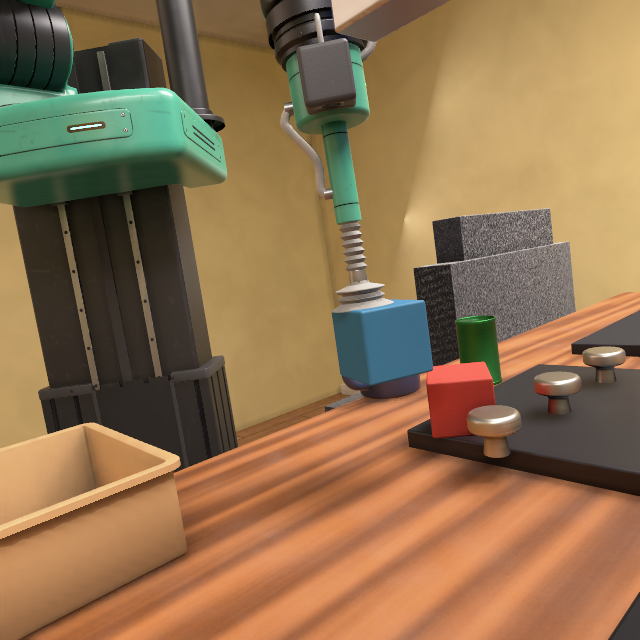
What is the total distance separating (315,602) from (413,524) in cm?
8.5

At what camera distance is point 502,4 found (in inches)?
108.83

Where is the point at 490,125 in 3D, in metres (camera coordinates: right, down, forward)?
(0.952, -1.085, 2.932)

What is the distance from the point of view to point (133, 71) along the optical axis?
769 millimetres

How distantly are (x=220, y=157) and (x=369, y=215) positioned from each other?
300.8 centimetres

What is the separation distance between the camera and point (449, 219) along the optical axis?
0.952 meters

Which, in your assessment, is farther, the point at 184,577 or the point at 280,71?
the point at 280,71

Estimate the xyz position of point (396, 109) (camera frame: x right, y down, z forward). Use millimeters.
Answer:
(492, -1354, 3378)

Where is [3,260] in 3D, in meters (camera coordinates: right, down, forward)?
(-1.595, -0.300, 2.647)

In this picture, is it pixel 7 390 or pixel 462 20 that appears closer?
pixel 7 390

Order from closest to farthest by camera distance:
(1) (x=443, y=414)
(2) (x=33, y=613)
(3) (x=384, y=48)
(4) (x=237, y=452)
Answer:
(2) (x=33, y=613)
(1) (x=443, y=414)
(4) (x=237, y=452)
(3) (x=384, y=48)

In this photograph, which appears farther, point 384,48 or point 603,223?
point 384,48

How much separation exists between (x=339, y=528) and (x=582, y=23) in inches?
115.81

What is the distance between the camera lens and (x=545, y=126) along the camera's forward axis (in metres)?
2.714

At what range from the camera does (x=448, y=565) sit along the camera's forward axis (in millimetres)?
273

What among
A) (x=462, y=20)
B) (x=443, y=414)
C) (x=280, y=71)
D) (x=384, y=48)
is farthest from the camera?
(x=280, y=71)

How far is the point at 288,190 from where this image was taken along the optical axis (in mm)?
3858

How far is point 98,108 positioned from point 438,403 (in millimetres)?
482

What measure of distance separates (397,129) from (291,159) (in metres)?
0.860

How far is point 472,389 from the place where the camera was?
1.319 ft

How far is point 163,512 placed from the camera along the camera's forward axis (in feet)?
1.021

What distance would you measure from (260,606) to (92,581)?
0.315 feet

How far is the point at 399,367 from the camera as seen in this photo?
0.352 m
